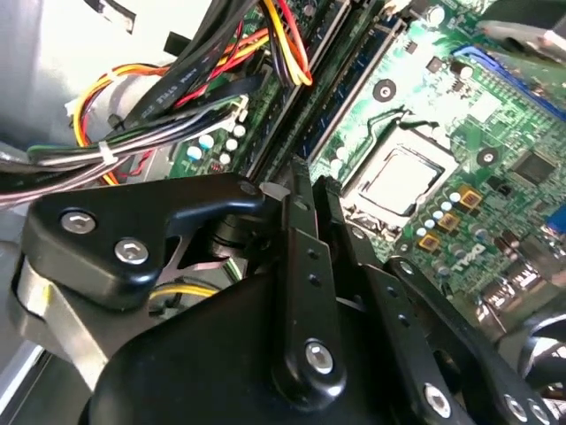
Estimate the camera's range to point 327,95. 17.5 cm
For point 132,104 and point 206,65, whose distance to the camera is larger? Point 132,104
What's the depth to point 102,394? 5.0 cm
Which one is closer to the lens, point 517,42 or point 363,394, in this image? Point 363,394
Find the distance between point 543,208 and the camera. 21.6 cm
